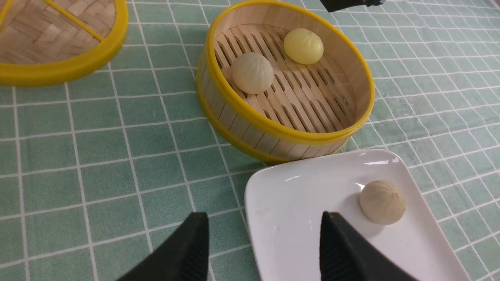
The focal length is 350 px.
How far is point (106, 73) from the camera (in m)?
0.415
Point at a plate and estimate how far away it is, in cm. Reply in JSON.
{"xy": [295, 189], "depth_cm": 40.8}
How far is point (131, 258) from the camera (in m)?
0.319
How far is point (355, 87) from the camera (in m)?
0.485
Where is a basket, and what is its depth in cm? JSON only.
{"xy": [323, 98], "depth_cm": 47.6}
